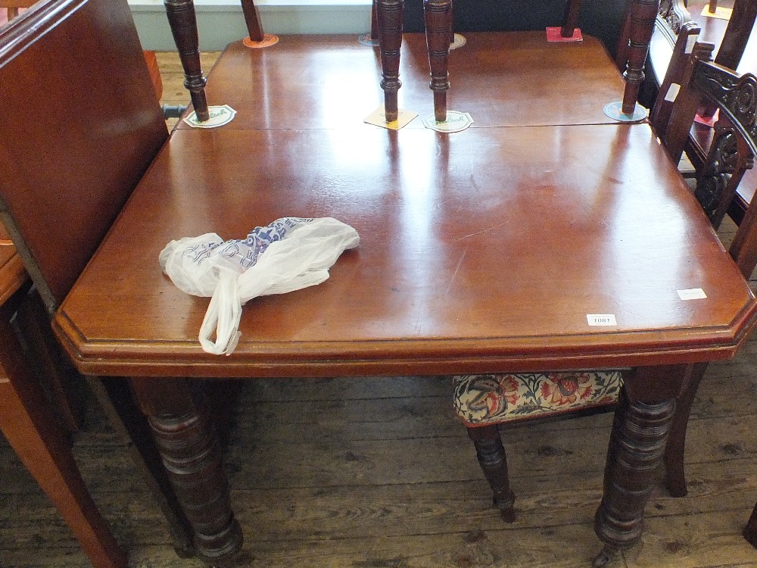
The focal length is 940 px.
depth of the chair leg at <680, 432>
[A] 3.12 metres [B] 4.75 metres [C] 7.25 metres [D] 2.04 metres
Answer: [D]
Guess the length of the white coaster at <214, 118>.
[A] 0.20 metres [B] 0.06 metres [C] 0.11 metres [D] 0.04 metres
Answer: [C]
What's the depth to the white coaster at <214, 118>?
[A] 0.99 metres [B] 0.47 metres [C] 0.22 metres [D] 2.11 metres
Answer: [D]
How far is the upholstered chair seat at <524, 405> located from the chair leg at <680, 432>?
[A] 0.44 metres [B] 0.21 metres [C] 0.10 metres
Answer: [A]
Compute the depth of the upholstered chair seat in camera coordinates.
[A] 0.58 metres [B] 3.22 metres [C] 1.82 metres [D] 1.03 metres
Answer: [C]
